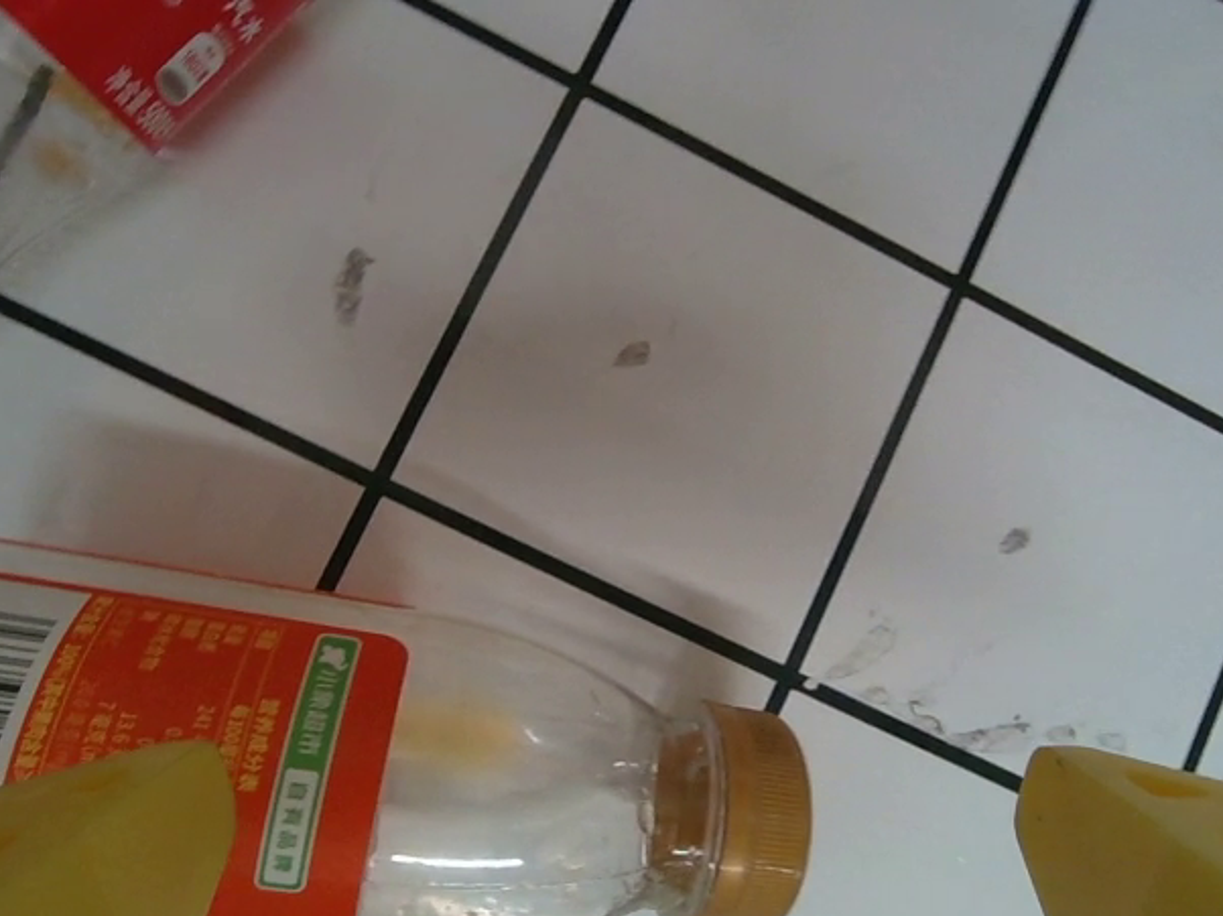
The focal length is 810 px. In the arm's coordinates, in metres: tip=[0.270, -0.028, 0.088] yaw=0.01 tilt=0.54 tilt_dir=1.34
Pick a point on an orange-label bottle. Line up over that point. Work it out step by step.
Orange-label bottle: at (435, 782)
Spot straight below the gripper: (586, 708)
Error right in the picture ≈ -0.024 m
Error up in the picture ≈ -0.007 m
Picture right, in the arm's axes = (cos(yaw), sin(yaw)) = (cos(0.01), sin(0.01)) = (1.000, 0.010)
Picture up, in the arm's axes = (-sin(yaw), cos(yaw)) = (-0.010, 1.000)
Move = error right × picture right + error up × picture up = -0.024 × (1.000, 0.010) + (-0.007) × (-0.010, 1.000) = (-0.024, -0.007) m
Target = tip + move = (0.270, -0.028) + (-0.024, -0.007) = (0.246, -0.035) m
Distance to move = √((-0.024)² + (-0.007)²) = 0.025 m
Lined up to begin with (within 0.02 m)? 0.025 ≥ 0.02, so no
